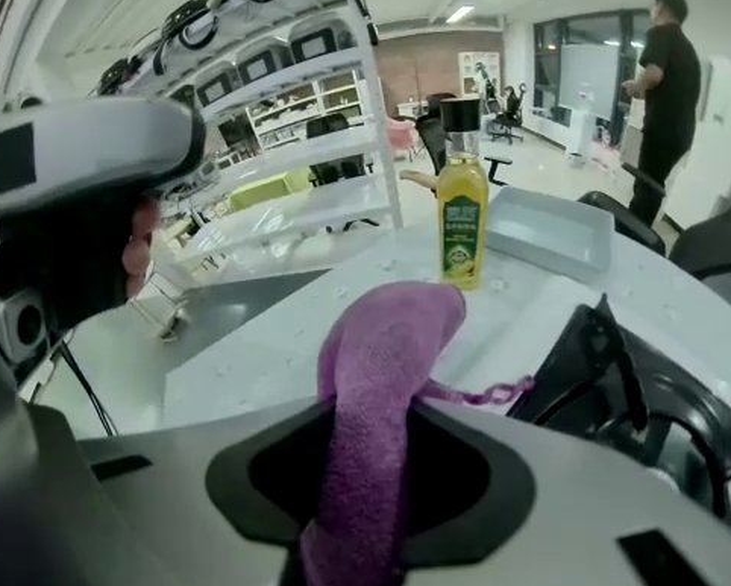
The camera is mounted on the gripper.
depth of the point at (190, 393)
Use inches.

10.1 inches

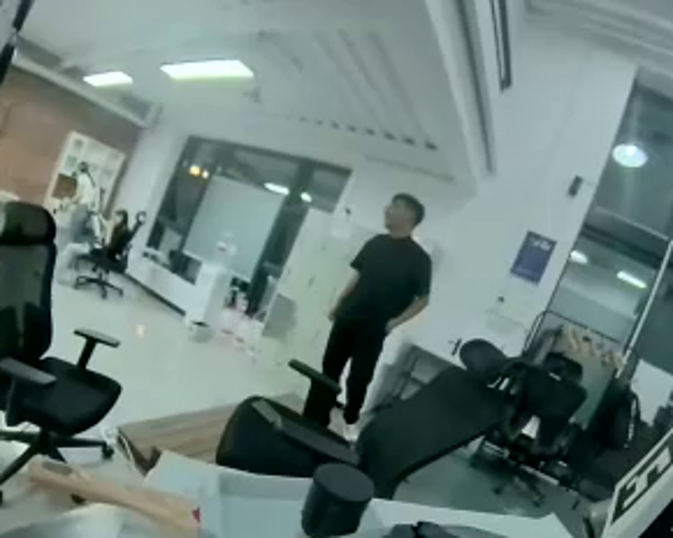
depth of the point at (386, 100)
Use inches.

120.1 inches

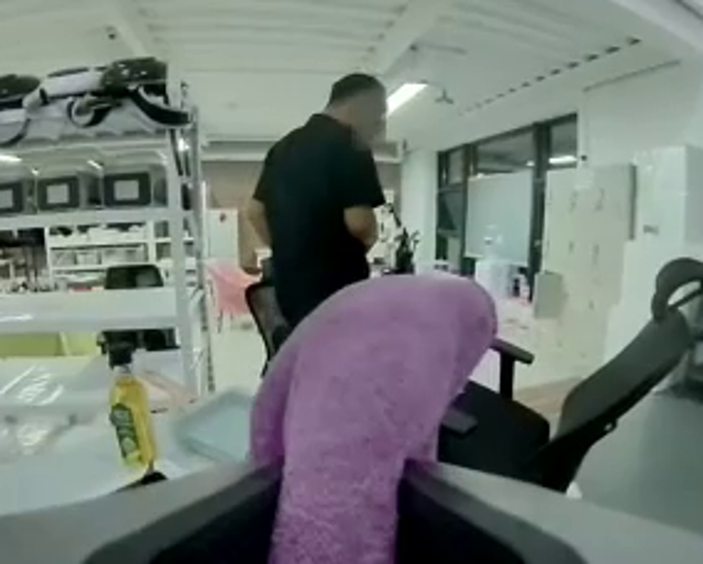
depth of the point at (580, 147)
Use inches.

119.5 inches

